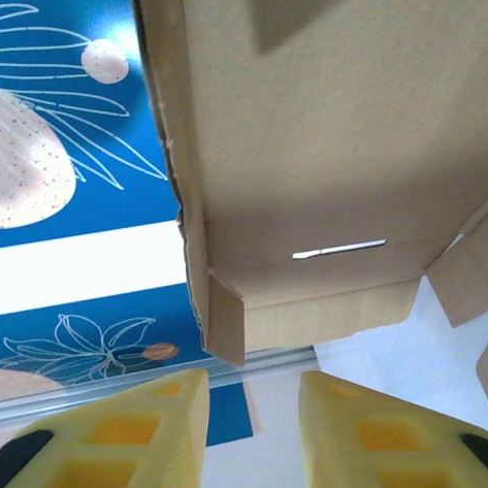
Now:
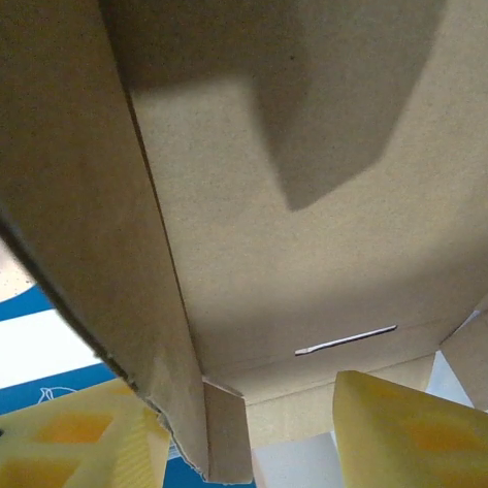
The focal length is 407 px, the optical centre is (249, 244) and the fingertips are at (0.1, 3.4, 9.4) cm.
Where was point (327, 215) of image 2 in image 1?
[328, 100]
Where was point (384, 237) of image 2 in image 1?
[377, 134]
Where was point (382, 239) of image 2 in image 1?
[375, 136]
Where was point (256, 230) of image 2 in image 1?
[266, 107]
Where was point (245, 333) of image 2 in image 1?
[249, 226]
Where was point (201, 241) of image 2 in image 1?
[220, 113]
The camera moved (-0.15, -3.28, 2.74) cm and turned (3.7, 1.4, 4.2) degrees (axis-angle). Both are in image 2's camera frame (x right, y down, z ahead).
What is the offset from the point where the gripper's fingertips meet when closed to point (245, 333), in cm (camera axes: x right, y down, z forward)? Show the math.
Same point in image 1: (249, 226)
Lens distortion: small
With the camera's turn undone = (249, 226) rotated by (-3.7, -1.4, -4.2) degrees = (239, 253)
Parallax in y = 253 - 333 = -80 px
Pixels from centre = 253 - 244 = 9 px
Depth = (focal length × move down - pixels from centre × move ahead) / parallax = (407 × (-3.28) - 9 × 2.74) / (-80) = (-1334.96 - 24.66) / (-80) = -1359.62 / (-80) = 17.0 cm
Right of the camera = (x - centre x) × depth / focal length = (245 - 249) × 17.0 / 407 = -0.2 cm
Down from the camera = (y - centre y) × depth / focal length = (333 - 244) × 17.0 / 407 = 3.7 cm
Offset = (right, down, depth) - fingertips = (-0.2, 3.7, 17.0) - (0.1, 3.4, 9.4) = (-0.3, 0.3, 7.6) cm
Is that point where the fingertips would close? no
